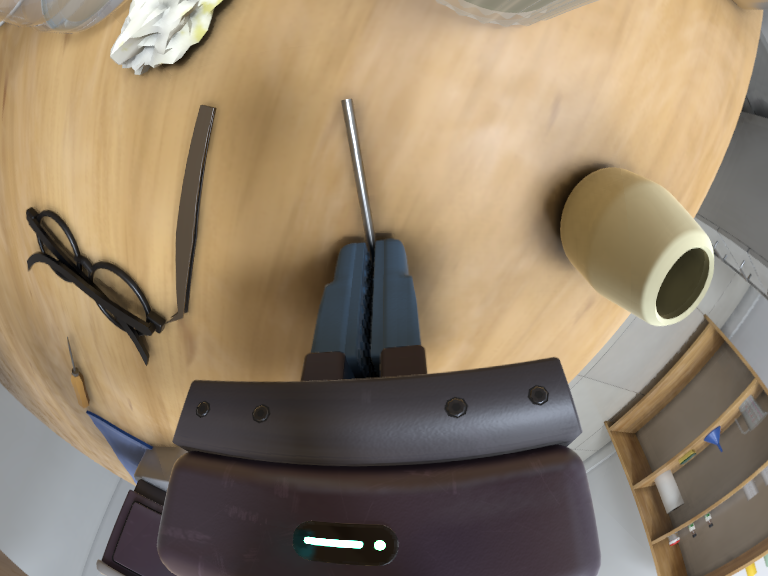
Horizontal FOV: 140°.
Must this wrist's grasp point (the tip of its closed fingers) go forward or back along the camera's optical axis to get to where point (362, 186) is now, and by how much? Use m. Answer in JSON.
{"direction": "back", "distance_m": 0.020}

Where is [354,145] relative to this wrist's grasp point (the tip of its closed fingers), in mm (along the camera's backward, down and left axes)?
(29, -46, 8)

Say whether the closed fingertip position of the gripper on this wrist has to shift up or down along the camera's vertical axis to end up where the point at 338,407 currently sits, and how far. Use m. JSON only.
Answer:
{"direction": "down", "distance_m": 0.030}

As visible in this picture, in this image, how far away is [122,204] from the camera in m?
0.12

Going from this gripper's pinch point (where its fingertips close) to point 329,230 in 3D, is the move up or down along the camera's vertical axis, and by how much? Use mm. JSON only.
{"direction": "up", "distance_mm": 19}

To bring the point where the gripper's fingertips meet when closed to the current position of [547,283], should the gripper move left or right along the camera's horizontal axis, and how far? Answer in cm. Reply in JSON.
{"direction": "right", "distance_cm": 7.9}

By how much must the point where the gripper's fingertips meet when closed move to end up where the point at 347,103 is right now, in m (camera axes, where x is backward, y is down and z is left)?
(0.037, -0.059, 0.010)

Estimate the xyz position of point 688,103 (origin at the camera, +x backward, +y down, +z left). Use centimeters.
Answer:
(-7.8, -8.6, -14.2)

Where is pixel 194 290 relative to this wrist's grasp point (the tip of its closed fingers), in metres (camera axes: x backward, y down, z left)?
(-0.013, 0.006, 0.097)

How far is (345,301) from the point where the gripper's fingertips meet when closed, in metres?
0.04

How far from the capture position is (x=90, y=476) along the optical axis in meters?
0.85

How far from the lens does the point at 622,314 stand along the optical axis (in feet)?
0.47

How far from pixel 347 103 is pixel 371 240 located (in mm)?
53

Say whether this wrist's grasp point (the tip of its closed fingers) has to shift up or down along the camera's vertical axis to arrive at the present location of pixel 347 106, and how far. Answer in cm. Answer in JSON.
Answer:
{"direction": "up", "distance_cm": 5.8}

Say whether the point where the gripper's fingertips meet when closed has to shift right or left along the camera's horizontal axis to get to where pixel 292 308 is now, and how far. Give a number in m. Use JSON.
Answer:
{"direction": "left", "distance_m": 0.042}

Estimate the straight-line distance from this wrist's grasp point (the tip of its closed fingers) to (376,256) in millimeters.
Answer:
22

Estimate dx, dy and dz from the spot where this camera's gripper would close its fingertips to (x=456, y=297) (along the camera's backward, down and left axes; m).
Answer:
(-0.009, 0.009, -0.035)

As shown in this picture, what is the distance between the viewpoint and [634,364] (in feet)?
4.00
